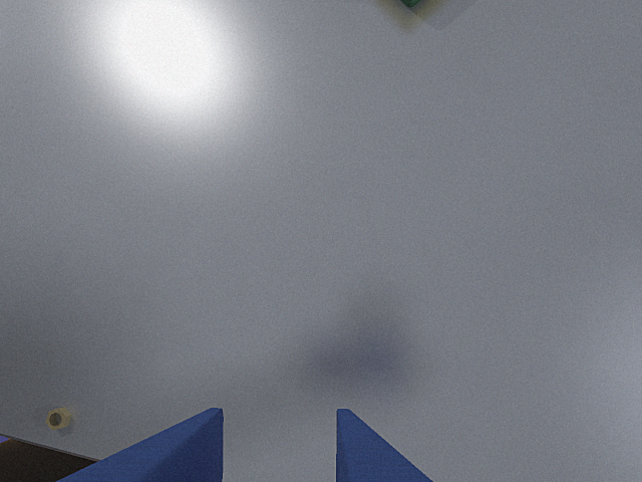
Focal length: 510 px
<question>How far above or below the gripper's pointing line does the spot at (x=271, y=8) sit in the in-hand camera?</question>
<answer>On the wrist cam picture, the spot at (x=271, y=8) is away from where the fingers aim, vertically, by 176 millimeters up.</answer>
<question>Wrist camera view: which way, up or down, to aim the gripper at the spot at (x=4, y=462)?</question>
<answer>In image space, the end effector points at the spot at (x=4, y=462) after moving down.</answer>
<question>For a straight-on approach to the spot at (x=228, y=326), what lateral and vertical repositioning does the gripper need first?</question>
<answer>To point right at the spot at (x=228, y=326), I need to shift 36 millimeters to the left and 7 millimeters up.</answer>
<question>Given the gripper's current pointing direction, how far ahead of the fingertips is the nut at pixel (x=52, y=419)?</question>
<answer>To be level with the nut at pixel (x=52, y=419), the gripper must still advance 129 millimeters.</answer>
<question>The spot at (x=271, y=8) — depth?</question>
<answer>From the look of it, the spot at (x=271, y=8) is 280 millimeters from the camera.</answer>
<question>Distance from the jaw tips to the spot at (x=228, y=326) along the approach axis?</question>
<answer>Measured along the approach axis, the fingertips are short of the spot at (x=228, y=326) by 129 millimeters.</answer>
<question>Is the nut at pixel (x=52, y=419) on the left or right of the gripper as seen in the photo?</question>
<answer>To grasp the nut at pixel (x=52, y=419), the jaws have to slide left.</answer>
<question>left or right of the gripper, the spot at (x=271, y=8)?</question>
<answer>The spot at (x=271, y=8) lies to the gripper's left.</answer>
